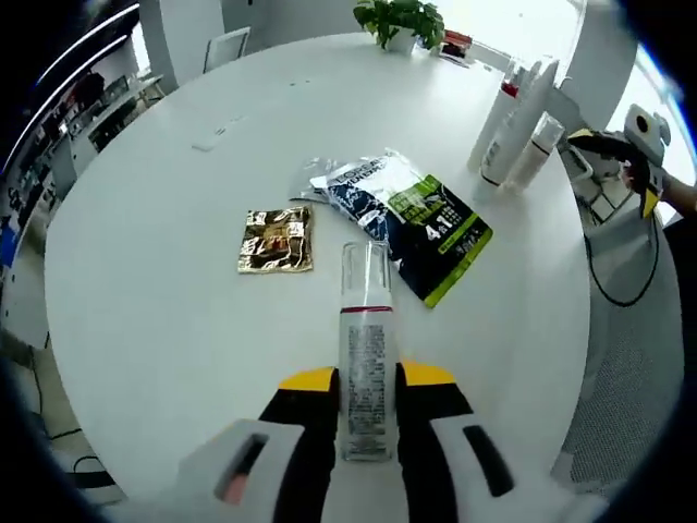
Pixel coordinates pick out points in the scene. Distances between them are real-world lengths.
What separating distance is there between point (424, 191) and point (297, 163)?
0.143m

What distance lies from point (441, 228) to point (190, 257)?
24.3 centimetres

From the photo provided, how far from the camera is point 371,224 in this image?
0.200 meters

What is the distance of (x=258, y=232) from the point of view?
0.637 ft

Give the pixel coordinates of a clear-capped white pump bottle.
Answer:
(365, 365)

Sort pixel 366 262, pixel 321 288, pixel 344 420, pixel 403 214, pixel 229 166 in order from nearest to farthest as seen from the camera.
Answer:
1. pixel 344 420
2. pixel 366 262
3. pixel 321 288
4. pixel 403 214
5. pixel 229 166

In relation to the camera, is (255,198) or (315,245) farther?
(255,198)

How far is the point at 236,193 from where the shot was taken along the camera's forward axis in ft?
0.709

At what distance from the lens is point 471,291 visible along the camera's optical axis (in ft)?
0.597

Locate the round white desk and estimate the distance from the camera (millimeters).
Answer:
(162, 317), 150 millimeters

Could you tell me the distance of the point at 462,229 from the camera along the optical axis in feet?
0.683

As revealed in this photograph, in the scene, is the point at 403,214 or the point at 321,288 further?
the point at 403,214

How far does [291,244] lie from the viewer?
0.190 m

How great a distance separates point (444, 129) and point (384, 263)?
0.304 meters

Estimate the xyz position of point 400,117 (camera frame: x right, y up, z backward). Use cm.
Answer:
(7.5, 22.6, -30.7)

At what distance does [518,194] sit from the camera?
25.0 centimetres

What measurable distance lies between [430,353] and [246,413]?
0.145 metres

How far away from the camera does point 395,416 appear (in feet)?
0.297

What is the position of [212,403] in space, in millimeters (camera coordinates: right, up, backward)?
(-106, -109, -125)
